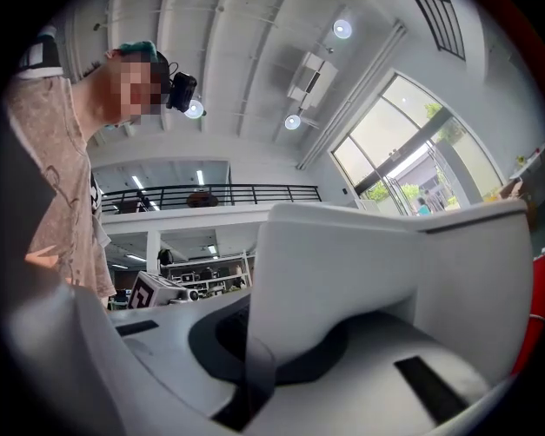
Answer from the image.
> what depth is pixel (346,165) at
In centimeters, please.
The camera is 396.1 cm from pixel (346,165).
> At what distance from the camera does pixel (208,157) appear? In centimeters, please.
Somewhere near 378.1 cm.
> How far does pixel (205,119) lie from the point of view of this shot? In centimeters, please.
Roughly 344.7 cm from the viewpoint.
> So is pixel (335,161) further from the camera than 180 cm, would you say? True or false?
true
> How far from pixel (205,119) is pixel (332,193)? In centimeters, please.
Around 494.0 cm.
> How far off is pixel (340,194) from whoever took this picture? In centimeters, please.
392.5 cm, roughly.
